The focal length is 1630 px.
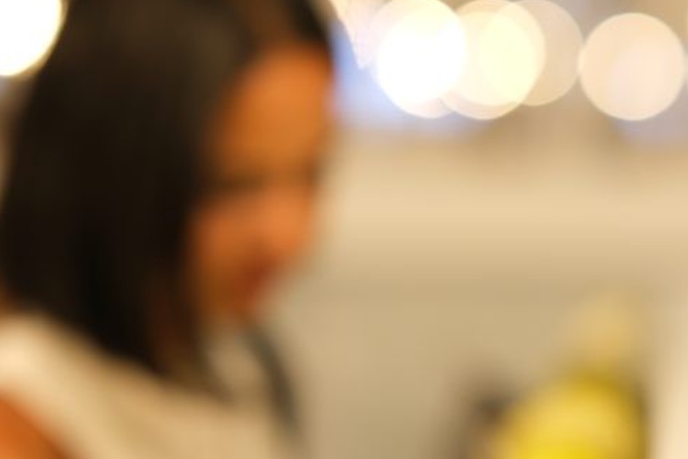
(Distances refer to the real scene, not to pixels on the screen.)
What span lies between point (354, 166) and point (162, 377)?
82.8 inches

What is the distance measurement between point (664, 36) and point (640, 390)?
190cm

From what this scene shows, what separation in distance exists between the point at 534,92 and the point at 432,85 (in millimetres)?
261

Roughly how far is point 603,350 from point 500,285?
4.69ft

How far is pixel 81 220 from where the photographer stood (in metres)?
1.92

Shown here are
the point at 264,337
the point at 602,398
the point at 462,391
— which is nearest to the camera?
the point at 602,398

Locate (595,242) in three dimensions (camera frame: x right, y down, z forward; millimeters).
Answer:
(612, 32, 3956)

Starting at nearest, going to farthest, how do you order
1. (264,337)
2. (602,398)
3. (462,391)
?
(602,398), (264,337), (462,391)

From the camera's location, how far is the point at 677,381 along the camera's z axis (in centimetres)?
139

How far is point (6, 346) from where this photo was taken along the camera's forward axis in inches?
75.3

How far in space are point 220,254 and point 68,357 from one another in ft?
0.70

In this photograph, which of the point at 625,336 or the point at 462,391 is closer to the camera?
the point at 625,336

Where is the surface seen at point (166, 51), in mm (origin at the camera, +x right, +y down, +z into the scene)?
(-202, -203, 1894)

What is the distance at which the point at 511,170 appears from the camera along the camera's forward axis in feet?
13.4

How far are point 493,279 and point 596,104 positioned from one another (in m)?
0.53

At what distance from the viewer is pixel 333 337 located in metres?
4.04

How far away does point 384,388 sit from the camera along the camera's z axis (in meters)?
4.06

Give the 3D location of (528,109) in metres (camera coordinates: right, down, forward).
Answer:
(0.47, -0.30, 4.14)

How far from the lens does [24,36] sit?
4.38 meters

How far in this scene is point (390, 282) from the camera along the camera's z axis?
4.01m

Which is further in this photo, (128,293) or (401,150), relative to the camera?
(401,150)

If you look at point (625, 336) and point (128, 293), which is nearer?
point (128, 293)

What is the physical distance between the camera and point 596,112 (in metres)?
4.12
